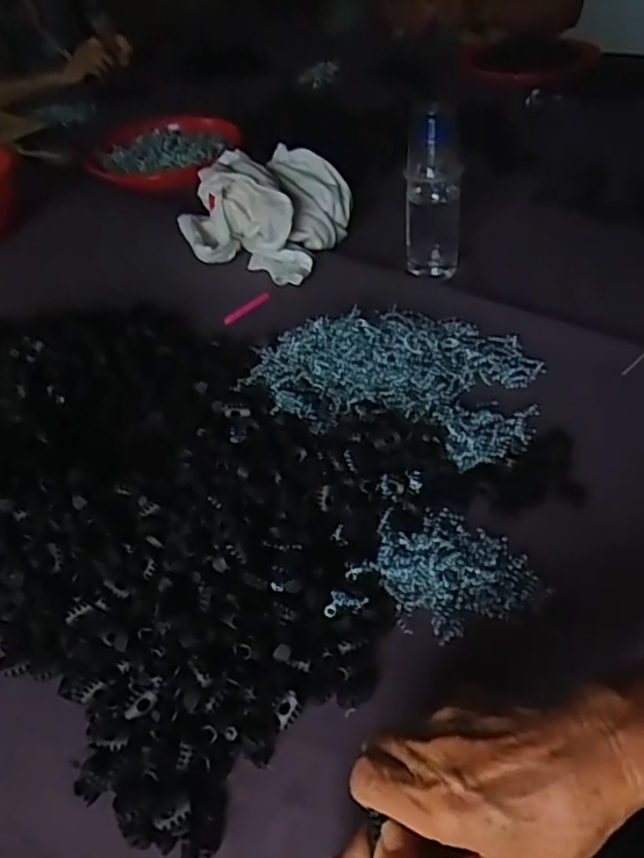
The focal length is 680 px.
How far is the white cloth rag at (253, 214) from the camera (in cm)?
83.5
